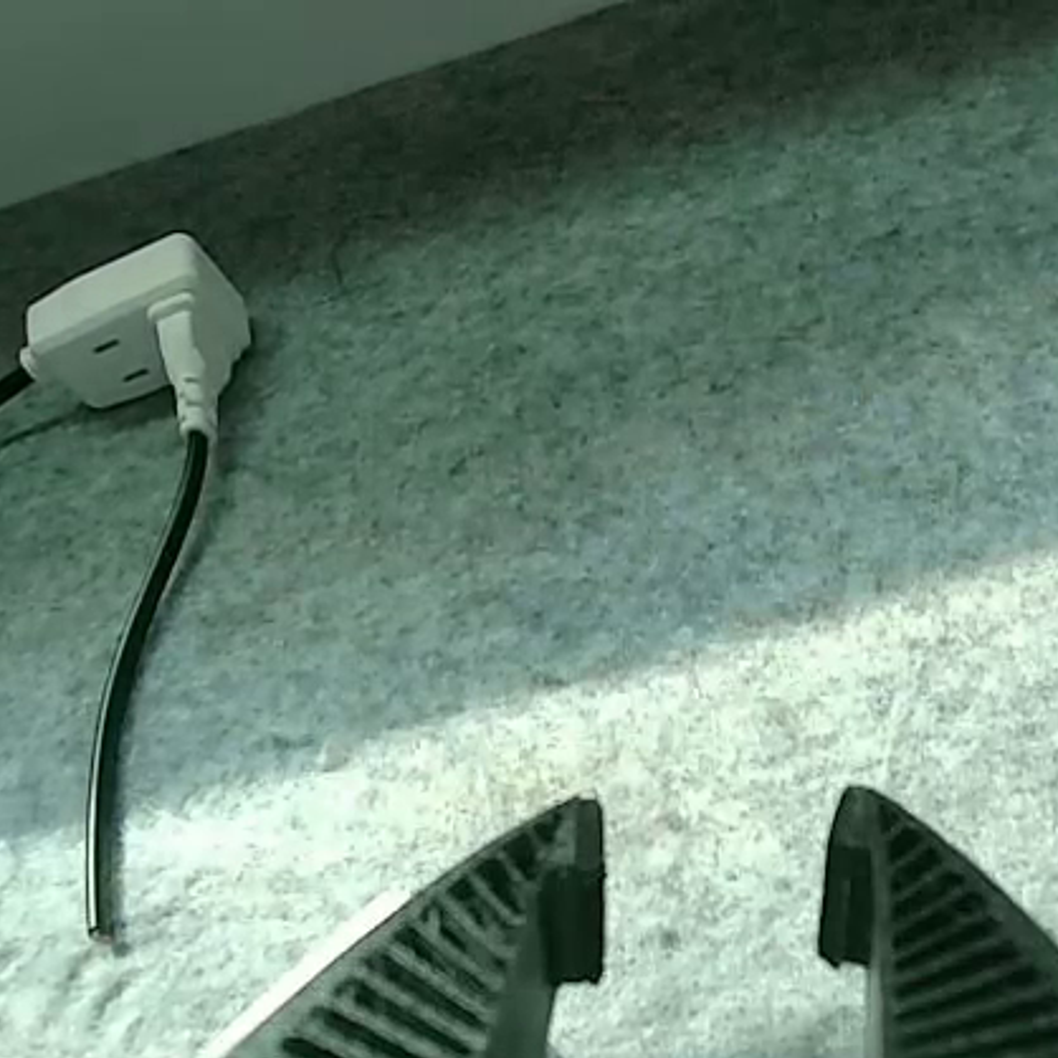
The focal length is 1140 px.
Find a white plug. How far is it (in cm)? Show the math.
Location: (153, 317)
Edges: (48, 296), (244, 348)
Span in pixels = sqrt((244 - 48)**2 + (348 - 296)**2) = 203 px
Physical span ~ 5.2 cm
Distance from the camera = focal length * physical span / span in pixels = 1140 * 5.2 / 203 = 29.2 cm
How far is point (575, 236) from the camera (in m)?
0.289
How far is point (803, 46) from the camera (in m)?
0.315
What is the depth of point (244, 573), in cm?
24.6
